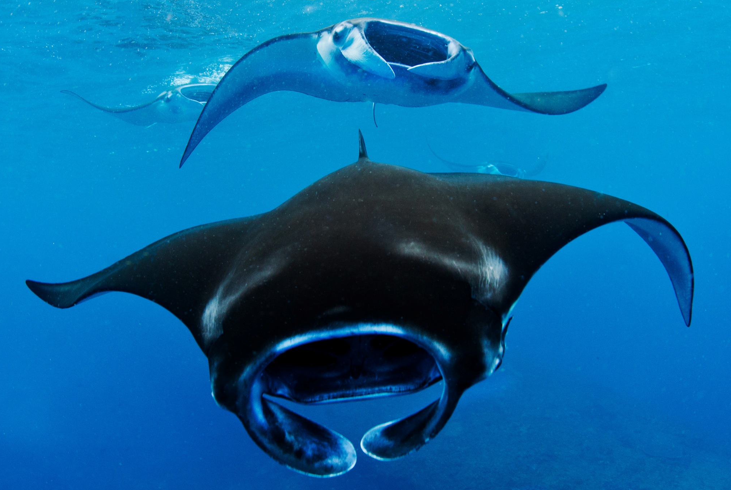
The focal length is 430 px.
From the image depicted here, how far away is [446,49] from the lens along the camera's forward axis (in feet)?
14.0

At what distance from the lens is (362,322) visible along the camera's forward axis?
3.53ft

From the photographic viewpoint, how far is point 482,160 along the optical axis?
43010mm

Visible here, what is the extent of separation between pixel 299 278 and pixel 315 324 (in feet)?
0.55

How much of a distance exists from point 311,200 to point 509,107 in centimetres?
430

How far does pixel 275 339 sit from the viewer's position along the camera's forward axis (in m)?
1.10

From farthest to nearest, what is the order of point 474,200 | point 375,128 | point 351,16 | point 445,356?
1. point 375,128
2. point 351,16
3. point 474,200
4. point 445,356

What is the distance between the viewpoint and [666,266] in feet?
6.94

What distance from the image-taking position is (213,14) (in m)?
13.5

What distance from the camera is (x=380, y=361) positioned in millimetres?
1544

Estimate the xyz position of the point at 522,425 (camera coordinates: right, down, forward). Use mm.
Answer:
(4070, 4702, 11195)

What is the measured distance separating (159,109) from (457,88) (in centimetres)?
1217

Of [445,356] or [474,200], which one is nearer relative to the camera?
[445,356]

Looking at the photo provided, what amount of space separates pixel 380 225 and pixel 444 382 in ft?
1.69

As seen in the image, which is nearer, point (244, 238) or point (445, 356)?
point (445, 356)

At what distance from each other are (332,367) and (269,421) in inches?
13.4

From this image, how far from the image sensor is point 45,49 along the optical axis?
1448cm

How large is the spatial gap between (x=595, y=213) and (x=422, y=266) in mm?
865

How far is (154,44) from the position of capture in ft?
48.5

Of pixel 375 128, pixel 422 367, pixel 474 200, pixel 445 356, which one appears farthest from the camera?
pixel 375 128

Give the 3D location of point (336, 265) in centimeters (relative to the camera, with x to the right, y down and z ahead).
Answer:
(-8, 6, 121)

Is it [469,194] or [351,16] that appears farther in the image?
[351,16]

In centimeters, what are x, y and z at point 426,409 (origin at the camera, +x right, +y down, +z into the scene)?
(19, 50, 130)
